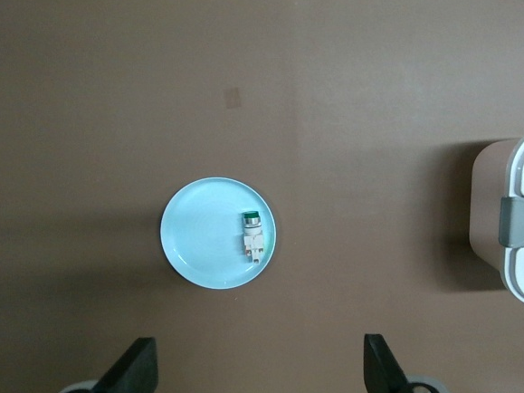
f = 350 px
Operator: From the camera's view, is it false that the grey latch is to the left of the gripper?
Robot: yes
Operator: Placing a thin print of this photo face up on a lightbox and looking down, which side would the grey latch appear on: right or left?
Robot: right
